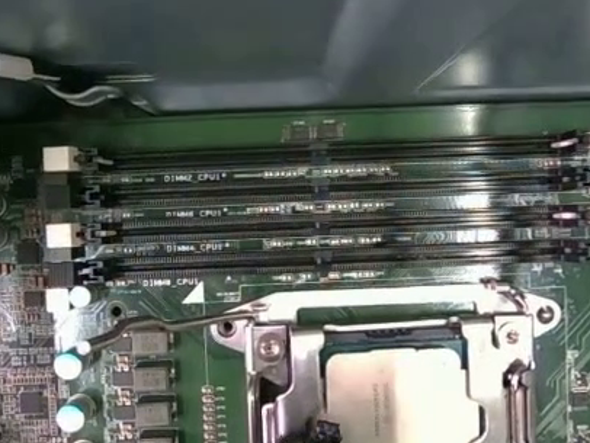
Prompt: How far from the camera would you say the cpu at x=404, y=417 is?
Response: 16.4 centimetres

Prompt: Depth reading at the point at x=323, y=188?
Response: 17.0 centimetres

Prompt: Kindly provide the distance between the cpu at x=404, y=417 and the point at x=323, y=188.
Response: 7.0 centimetres

